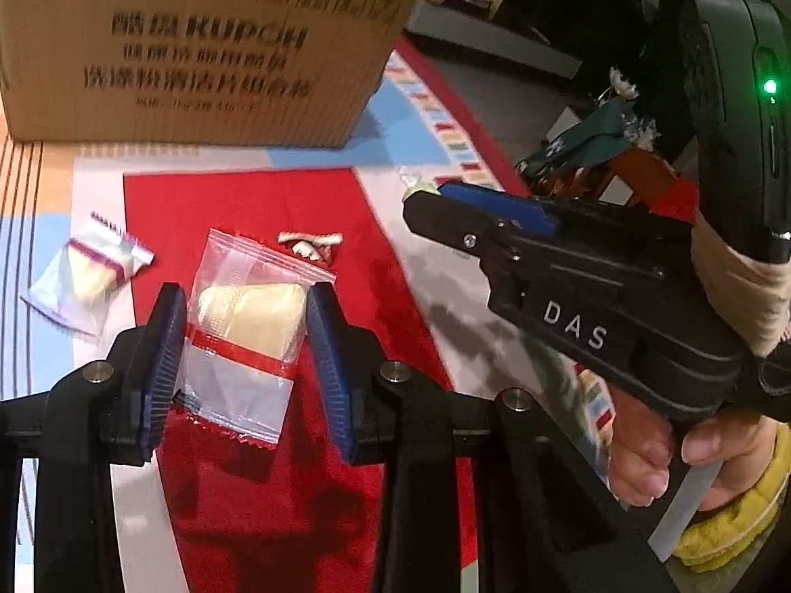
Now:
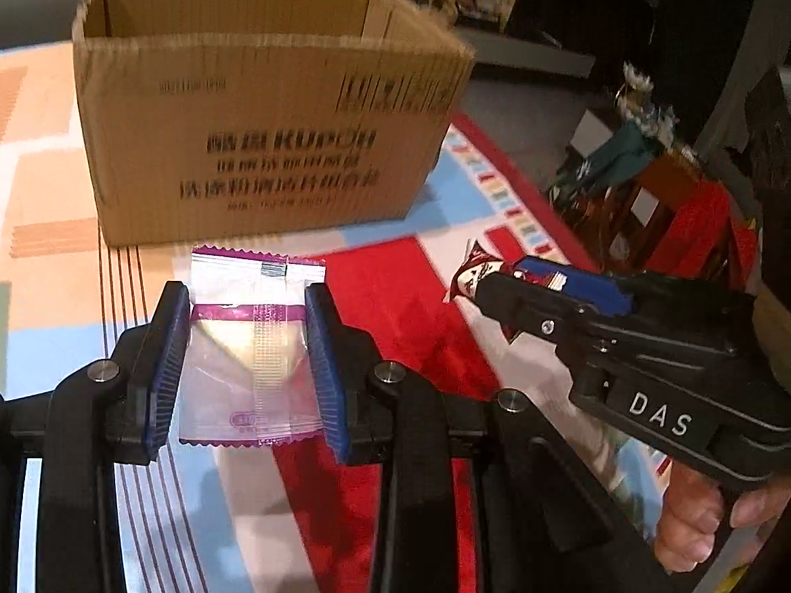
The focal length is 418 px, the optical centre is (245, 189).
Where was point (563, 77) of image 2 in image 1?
[547, 75]
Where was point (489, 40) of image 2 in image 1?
[475, 26]
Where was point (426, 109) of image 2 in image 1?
[366, 14]
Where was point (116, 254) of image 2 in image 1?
[20, 149]
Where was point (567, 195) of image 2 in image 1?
[535, 171]
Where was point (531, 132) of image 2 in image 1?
[508, 122]
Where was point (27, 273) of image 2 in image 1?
out of view
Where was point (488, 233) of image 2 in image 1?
[439, 181]
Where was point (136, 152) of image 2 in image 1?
[38, 27]
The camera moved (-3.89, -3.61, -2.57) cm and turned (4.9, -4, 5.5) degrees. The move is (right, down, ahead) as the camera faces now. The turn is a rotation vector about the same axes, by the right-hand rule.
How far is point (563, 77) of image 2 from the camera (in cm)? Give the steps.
In image 1: (547, 75)
Lens distortion: too large to triangulate
Depth by eye ≈ 256.2 cm
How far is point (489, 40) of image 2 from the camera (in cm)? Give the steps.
In image 1: (475, 26)
Lens distortion: too large to triangulate
Depth by eye ≈ 207.4 cm
